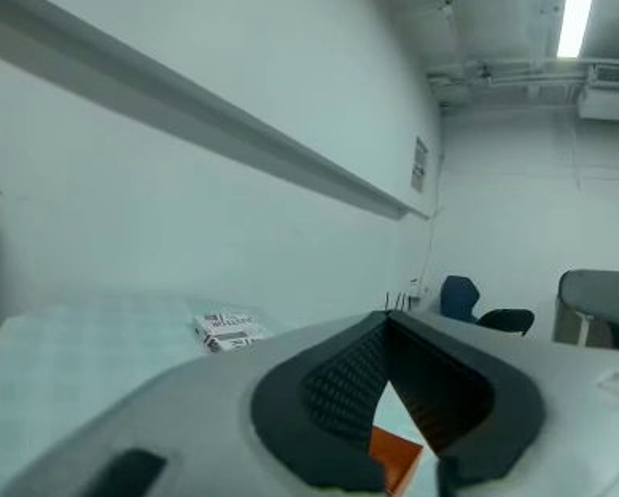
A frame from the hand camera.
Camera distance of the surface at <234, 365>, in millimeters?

roughly 79mm

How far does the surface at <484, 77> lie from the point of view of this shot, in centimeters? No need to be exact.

roughly 183cm

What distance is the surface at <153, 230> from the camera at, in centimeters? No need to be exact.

roughly 89cm

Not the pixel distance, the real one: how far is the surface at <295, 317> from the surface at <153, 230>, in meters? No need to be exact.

roughly 0.93m

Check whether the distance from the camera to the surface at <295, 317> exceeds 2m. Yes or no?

no

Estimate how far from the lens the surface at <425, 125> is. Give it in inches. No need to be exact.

roughly 90in

